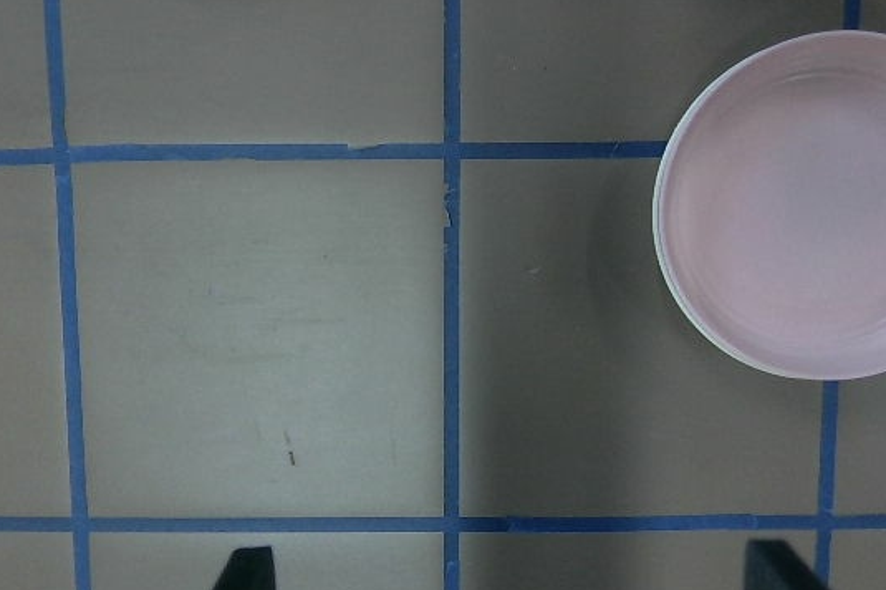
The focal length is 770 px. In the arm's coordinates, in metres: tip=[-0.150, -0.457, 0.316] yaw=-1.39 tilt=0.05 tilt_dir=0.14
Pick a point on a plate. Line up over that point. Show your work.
Plate: at (813, 198)
Going straight down, the gripper lands at: (468, 345)
Gap right in the image ≈ 0.213 m
Gap up in the image ≈ 0.088 m
Image right, in the arm's axes = (cos(yaw), sin(yaw)) = (cos(-1.39), sin(-1.39)) = (0.180, -0.984)
Image up, in the arm's axes = (-sin(yaw), cos(yaw)) = (0.984, 0.180)
Move = gap right · image right + gap up · image up = 0.213 · (0.180, -0.984) + 0.088 · (0.984, 0.180) = (0.125, -0.194) m
New position = tip + move = (-0.150, -0.457) + (0.125, -0.194) = (-0.025, -0.651) m
Distance to move = √(0.125² + (-0.194)²) = 0.231 m
Lined up before the move (within 0.02 m)? 0.231 ≥ 0.02, so no
